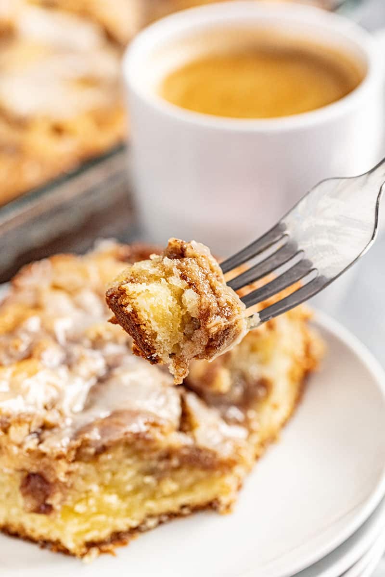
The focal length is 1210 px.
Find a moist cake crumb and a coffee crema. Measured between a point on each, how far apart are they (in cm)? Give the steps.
Moist cake crumb: pixel (178, 307), depth ≈ 26.7 cm
Coffee crema: pixel (263, 81), depth ≈ 41.4 cm
Difference across the image ≈ 8.0 cm
Depth difference = 41.4 - 26.7 = 14.7 cm
Straight-line distance = √(difference across the image² + depth difference²) = √(8.0² + 14.7²) = 16.7 cm
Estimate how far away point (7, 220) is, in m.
0.42
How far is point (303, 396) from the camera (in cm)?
35.5
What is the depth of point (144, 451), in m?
0.31
